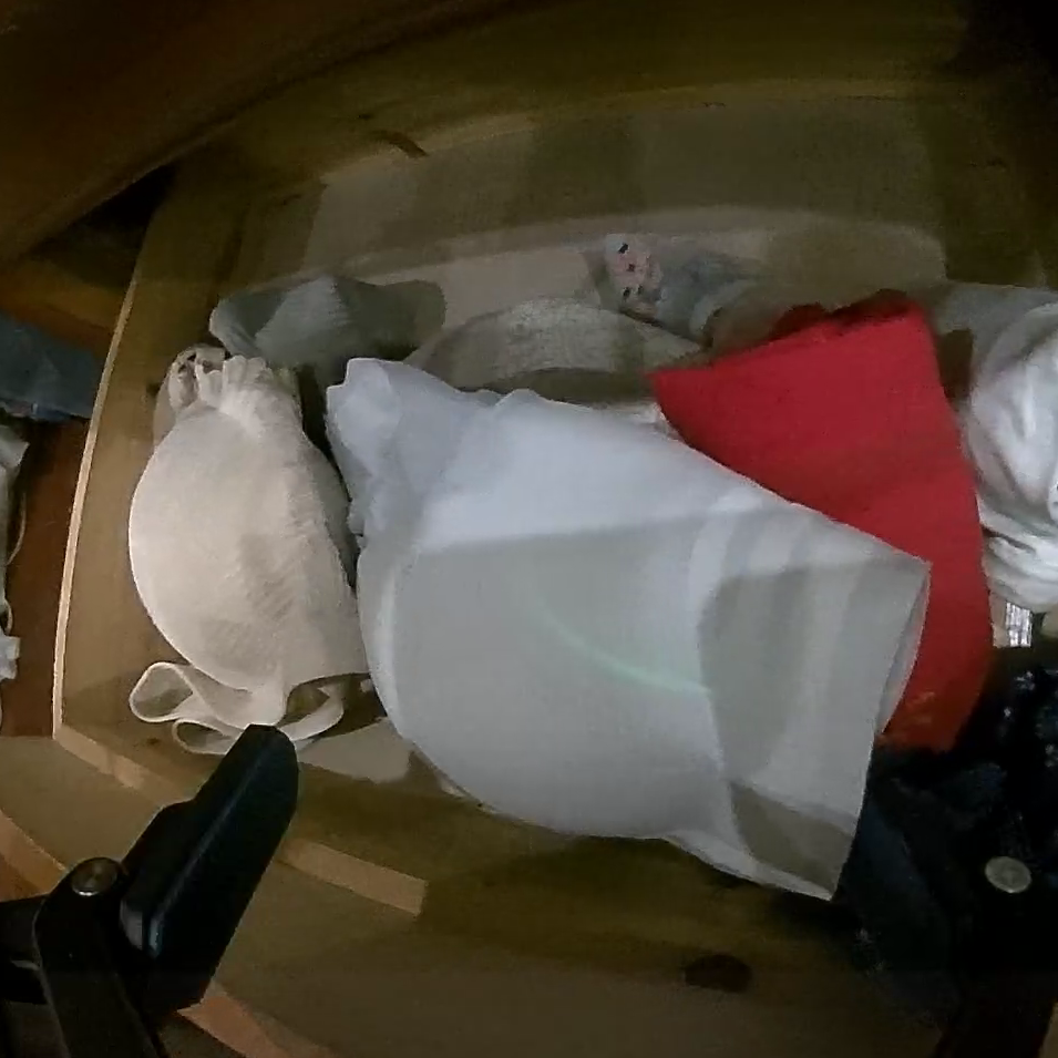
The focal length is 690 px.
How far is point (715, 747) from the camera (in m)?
0.097
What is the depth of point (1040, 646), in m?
0.161
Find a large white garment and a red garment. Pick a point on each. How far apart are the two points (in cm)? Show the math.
Large white garment: at (606, 635), depth ≈ 10.6 cm
Red garment: at (833, 414), depth ≈ 10.8 cm
Gap across the image ≈ 5.3 cm
Depth gap = 10.8 - 10.6 = 0.2 cm
Straight-line distance = √(gap across the image² + depth gap²) = √(5.3² + 0.2²) = 5.3 cm
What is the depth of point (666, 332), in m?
0.175
